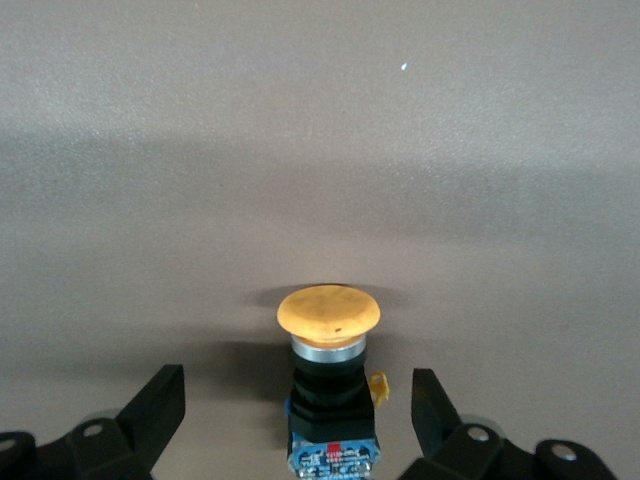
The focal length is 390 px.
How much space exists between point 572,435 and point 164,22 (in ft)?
0.84

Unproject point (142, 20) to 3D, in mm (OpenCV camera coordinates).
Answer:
(-66, -82, 140)

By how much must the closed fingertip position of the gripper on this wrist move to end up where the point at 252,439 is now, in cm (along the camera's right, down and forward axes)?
(-2.2, 2.8, 1.4)

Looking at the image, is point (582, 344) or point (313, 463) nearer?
point (313, 463)

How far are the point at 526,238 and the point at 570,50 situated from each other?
0.08 m

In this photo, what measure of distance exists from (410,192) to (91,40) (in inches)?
5.24

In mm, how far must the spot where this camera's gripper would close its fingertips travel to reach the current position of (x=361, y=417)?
32

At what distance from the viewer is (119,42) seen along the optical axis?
14.1cm

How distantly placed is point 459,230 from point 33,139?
17.2 centimetres

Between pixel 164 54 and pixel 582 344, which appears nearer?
pixel 164 54

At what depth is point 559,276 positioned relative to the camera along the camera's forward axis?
0.17 m

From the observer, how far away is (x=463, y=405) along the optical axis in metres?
0.18

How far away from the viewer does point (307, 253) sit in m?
0.16

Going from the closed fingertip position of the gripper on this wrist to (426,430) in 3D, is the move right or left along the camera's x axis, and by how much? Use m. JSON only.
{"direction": "right", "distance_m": 0.045}

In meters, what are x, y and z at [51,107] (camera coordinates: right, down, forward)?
(-0.102, -0.051, 0.144)

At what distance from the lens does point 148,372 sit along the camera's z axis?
169mm

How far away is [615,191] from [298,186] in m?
0.14

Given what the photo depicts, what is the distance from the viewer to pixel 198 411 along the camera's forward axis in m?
0.17

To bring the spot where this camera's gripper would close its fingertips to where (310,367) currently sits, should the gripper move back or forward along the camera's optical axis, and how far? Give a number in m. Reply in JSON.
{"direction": "back", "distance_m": 0.023}

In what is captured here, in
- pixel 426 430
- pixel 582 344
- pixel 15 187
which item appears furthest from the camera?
pixel 582 344

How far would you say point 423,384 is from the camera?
13.6 cm

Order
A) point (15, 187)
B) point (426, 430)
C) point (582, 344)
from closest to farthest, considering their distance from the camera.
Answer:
point (426, 430)
point (15, 187)
point (582, 344)

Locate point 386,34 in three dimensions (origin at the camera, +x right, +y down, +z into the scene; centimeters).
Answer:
(2.4, -7.9, 14.6)

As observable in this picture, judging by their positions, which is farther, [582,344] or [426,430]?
[582,344]

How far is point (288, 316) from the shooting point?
5.55 inches

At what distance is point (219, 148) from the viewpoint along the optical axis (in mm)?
151

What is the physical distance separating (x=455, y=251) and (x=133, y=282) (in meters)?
0.14
